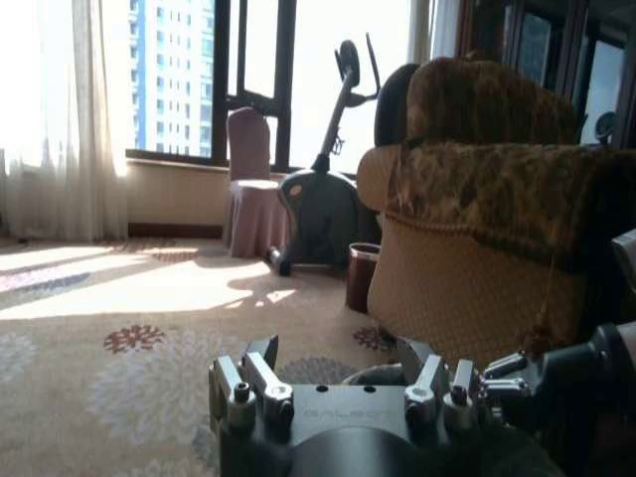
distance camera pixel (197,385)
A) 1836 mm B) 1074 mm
B) 1074 mm

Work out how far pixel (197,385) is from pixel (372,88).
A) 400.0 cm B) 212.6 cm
B) 212.6 cm

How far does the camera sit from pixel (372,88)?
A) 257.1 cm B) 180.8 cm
A) 257.1 cm

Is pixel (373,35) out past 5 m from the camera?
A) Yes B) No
B) No

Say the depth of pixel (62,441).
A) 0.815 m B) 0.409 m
A) 0.815 m

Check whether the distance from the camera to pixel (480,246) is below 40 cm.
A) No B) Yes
A) No

